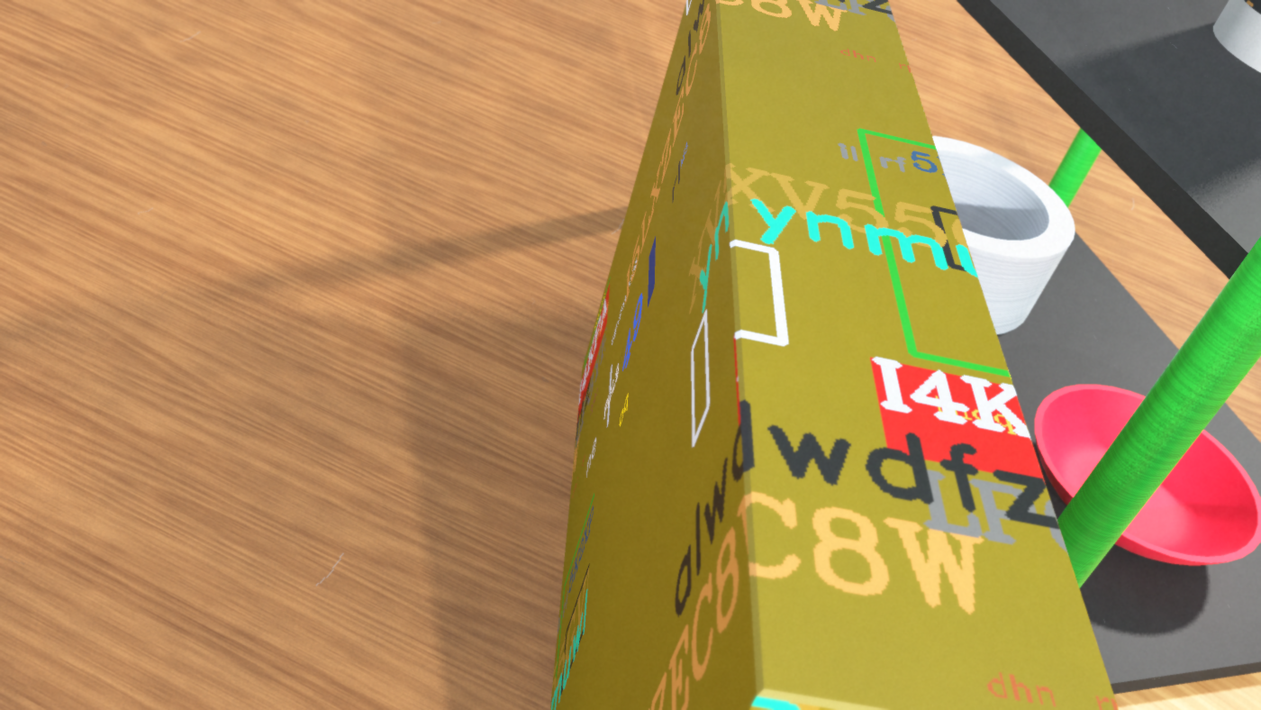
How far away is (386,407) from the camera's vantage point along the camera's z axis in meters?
0.454

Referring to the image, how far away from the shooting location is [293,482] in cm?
41.6

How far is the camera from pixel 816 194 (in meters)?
0.256

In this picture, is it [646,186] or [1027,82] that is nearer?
[646,186]

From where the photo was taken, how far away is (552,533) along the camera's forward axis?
42.6 cm

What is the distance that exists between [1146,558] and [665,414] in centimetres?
29.7

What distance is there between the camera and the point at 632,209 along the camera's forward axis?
42.6 centimetres

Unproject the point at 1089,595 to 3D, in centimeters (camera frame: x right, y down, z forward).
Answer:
(17.7, 9.3, 45.4)

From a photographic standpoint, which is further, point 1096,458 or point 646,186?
point 1096,458

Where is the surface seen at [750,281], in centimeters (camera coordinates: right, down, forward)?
(2.3, -1.4, 22.6)

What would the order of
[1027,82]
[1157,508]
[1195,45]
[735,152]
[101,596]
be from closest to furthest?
[735,152], [101,596], [1195,45], [1157,508], [1027,82]

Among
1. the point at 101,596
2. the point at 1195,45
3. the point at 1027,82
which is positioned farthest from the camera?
the point at 1027,82

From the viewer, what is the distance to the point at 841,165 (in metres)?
0.269

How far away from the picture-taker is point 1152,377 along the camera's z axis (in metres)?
0.578

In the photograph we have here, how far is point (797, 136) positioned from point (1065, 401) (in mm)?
290

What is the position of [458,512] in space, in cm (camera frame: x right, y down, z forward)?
(-6.2, 5.7, 42.4)

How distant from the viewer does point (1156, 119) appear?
335mm

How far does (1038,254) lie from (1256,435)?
0.151m

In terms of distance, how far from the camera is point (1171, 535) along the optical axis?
1.593 feet

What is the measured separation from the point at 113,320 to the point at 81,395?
0.137 ft

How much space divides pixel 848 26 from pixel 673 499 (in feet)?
0.523

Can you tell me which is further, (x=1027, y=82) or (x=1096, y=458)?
(x=1027, y=82)

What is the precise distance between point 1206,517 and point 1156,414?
0.734 ft
